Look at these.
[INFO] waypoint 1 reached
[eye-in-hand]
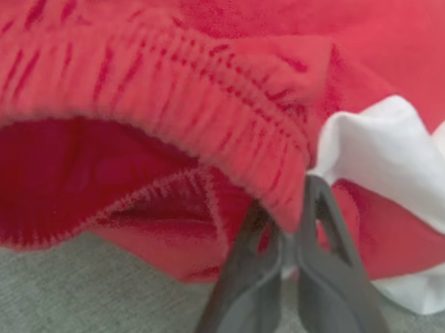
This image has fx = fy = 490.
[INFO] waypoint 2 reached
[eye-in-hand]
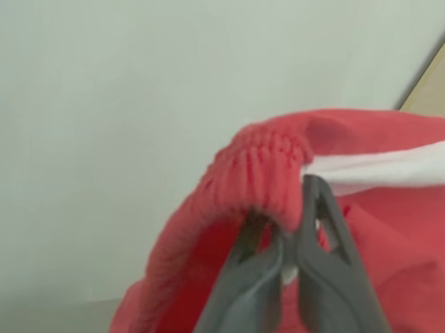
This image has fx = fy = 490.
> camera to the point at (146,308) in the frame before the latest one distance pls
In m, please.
Approximately 0.141 meters.
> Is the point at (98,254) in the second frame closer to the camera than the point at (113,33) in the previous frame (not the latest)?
No.
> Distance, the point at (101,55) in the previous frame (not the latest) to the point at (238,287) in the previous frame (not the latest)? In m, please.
Approximately 0.041 meters.
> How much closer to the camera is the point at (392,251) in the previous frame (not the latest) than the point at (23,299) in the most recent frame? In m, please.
0.631 meters.
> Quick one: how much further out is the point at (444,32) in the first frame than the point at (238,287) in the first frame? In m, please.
Approximately 0.094 meters.
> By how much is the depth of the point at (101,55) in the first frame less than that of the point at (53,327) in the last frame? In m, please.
0.761 meters.
